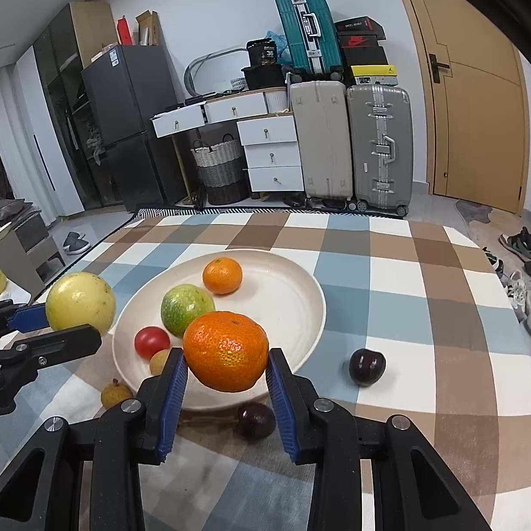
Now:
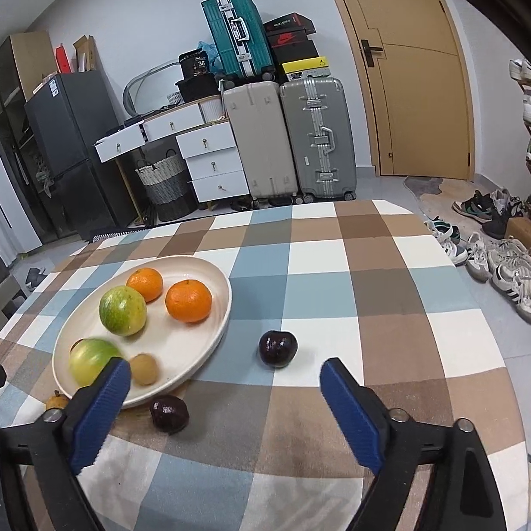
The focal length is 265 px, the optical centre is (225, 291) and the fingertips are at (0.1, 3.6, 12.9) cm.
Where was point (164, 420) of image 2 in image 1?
[250, 429]
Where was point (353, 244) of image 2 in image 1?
[429, 270]
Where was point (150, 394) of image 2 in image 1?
[240, 401]
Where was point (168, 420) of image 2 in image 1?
[253, 428]
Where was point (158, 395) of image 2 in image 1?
[247, 402]
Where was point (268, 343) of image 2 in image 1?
[360, 362]
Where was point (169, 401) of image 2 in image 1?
[258, 410]
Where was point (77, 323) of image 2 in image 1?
[144, 304]
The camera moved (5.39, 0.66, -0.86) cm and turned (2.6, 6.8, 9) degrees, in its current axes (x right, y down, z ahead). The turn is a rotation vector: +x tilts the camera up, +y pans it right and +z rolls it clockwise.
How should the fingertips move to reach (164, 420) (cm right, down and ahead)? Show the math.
In image 1: (250, 429)
Lens distortion: too large to triangulate
Depth by eye ≈ 15.7 cm
Right of the camera ≈ -4.0 cm
Down from the camera ≈ 8.5 cm
From the fingertips = (right, down, depth) - fingertips = (-4.0, 8.5, 15.7) - (0.1, 3.6, 12.9) = (-4.1, 4.9, 2.8) cm
Between the fingers? no
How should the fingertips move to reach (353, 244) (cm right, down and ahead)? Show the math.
In image 1: (429, 270)
Lens distortion: too large to triangulate
Depth by eye ≈ 27.8 cm
Right of the camera ≈ 14.8 cm
Down from the camera ≈ -5.5 cm
From the fingertips = (right, down, depth) - fingertips = (14.8, -5.5, 27.8) - (0.1, 3.6, 12.9) = (14.7, -9.1, 14.9) cm
Between the fingers? no
